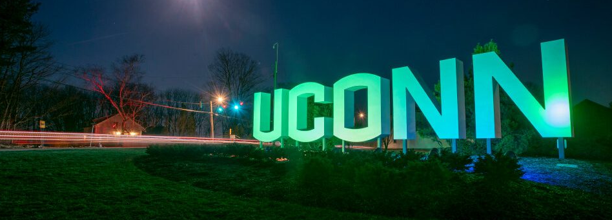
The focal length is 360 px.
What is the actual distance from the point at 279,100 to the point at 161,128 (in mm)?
46274

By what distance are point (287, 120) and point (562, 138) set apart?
11566 millimetres

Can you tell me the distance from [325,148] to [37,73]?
1046 inches

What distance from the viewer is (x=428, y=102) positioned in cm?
1389

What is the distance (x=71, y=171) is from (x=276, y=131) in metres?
9.90

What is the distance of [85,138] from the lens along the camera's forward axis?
90.5 ft

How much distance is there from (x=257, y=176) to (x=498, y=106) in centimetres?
882

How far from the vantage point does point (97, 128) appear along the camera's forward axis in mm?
51695

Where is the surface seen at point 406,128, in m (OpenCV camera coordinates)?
(3.95, 0.74, 14.39)

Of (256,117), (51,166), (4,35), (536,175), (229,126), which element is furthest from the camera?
(229,126)

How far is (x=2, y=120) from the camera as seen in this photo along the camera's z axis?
29588mm

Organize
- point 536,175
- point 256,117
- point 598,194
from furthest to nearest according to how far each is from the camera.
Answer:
point 256,117
point 536,175
point 598,194

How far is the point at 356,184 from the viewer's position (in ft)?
26.3

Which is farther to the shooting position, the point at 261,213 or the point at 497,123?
the point at 497,123

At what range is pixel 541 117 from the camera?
11.5m

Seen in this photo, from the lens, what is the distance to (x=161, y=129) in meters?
58.9

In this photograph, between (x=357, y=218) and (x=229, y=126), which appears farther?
(x=229, y=126)

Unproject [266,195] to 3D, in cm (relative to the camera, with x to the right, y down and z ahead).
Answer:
(-86, 185, 782)

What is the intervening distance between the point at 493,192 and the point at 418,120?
15194 millimetres

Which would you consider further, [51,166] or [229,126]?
[229,126]

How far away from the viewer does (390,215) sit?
626cm

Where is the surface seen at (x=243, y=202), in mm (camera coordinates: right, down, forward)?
(-1226, 1826, 7142)

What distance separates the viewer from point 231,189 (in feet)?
28.0
